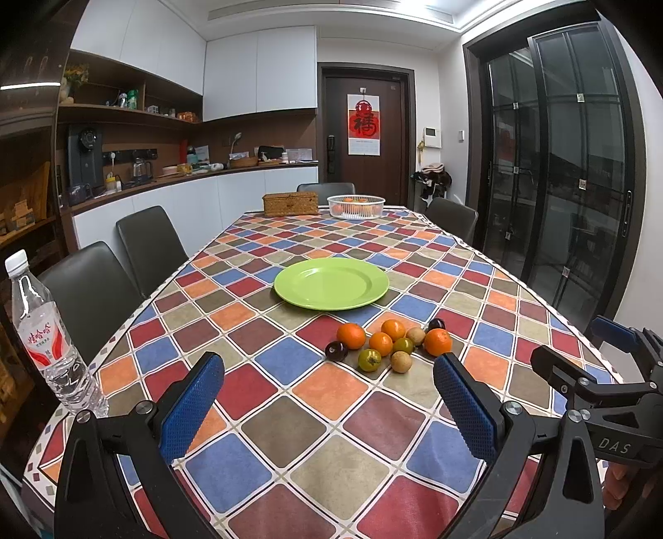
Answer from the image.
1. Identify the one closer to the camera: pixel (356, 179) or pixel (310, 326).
pixel (310, 326)
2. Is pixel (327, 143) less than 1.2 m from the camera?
no
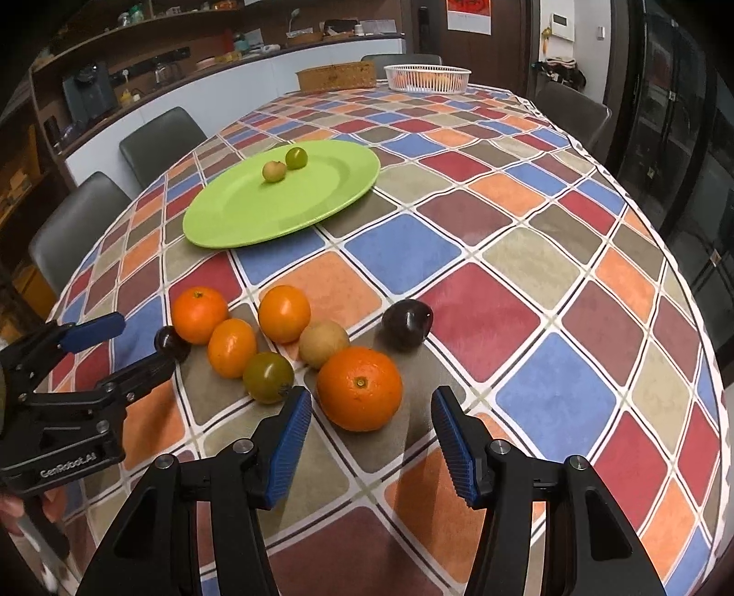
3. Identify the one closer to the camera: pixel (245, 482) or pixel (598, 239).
pixel (245, 482)
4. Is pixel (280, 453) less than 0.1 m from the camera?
yes
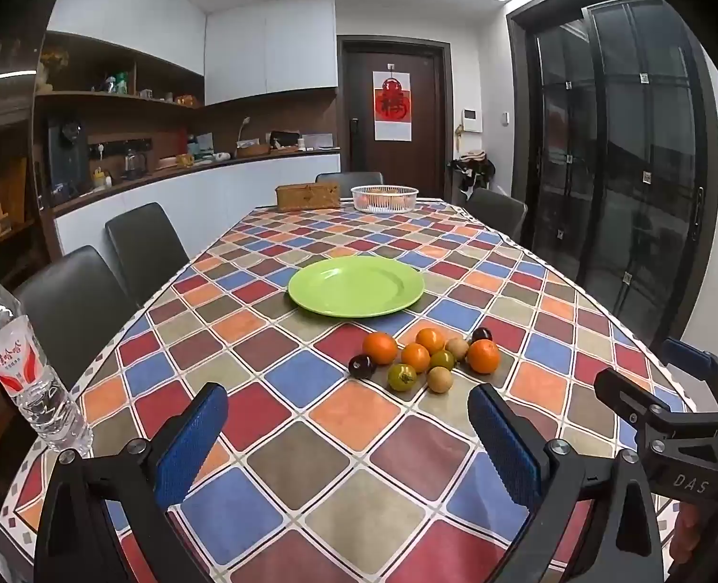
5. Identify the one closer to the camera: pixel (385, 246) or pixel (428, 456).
pixel (428, 456)
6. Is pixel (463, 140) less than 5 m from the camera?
yes
